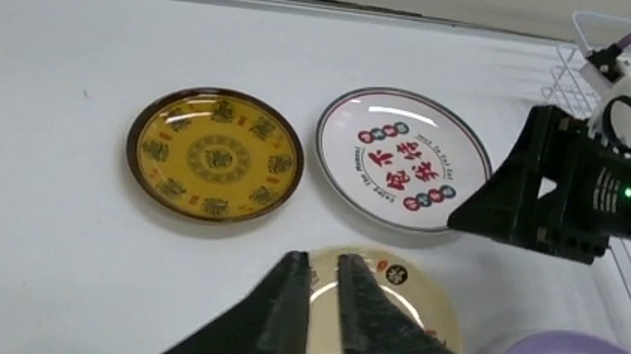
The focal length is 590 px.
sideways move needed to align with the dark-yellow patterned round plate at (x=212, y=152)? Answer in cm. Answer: Left 10.7cm.
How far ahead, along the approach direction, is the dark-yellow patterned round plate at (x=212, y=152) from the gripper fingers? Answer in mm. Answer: Around 266mm.
